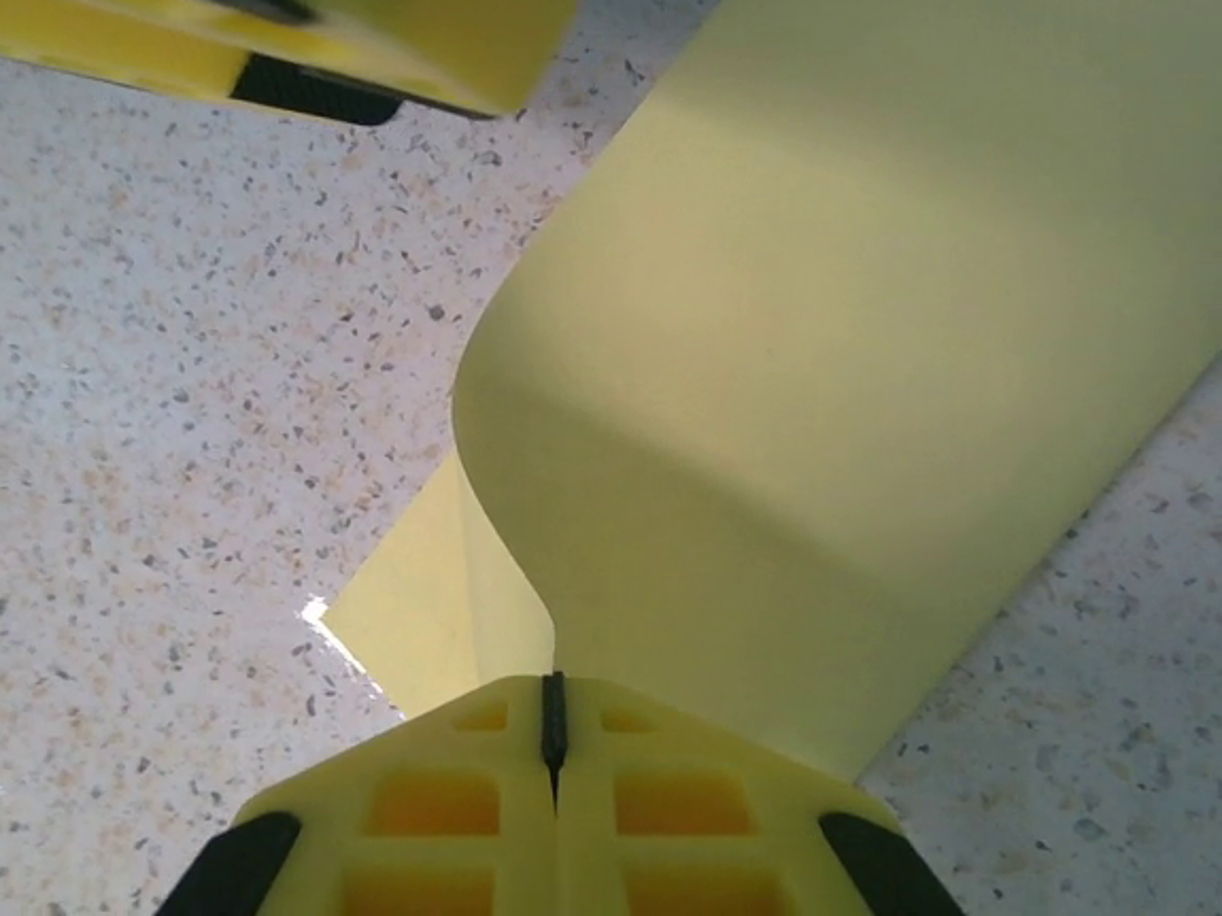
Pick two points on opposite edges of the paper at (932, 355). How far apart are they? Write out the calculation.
Actual span ≈ 10.9 cm
Edge pixels: (634, 120), (1101, 488)
Span in the image = √((1101 − 634)² + (488 − 120)²) = 595 px
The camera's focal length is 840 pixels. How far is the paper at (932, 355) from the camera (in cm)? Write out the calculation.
Distance from the camera = focal length × actual span ÷ span in the image = 840 × 10.9 ÷ 595 = 15.4 cm
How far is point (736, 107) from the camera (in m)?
0.17
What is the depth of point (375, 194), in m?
0.20
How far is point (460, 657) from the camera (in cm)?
16.4
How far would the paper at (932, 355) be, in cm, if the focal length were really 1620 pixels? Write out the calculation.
Distance from the camera = focal length × actual span ÷ span in the image = 1620 × 10.9 ÷ 595 = 29.7 cm
